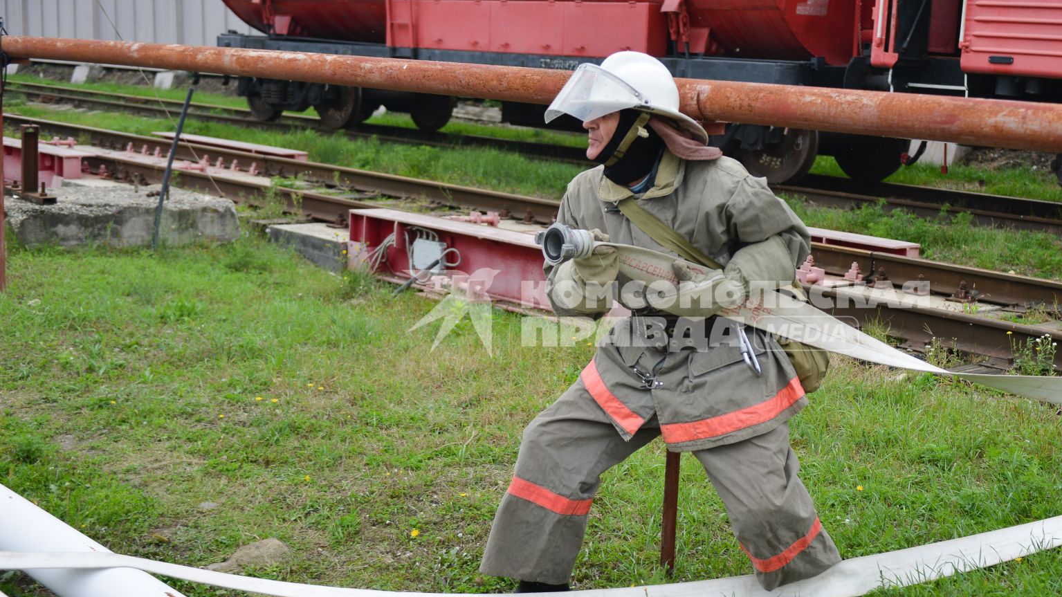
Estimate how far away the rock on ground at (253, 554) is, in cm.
379.7
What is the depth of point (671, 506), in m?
3.438
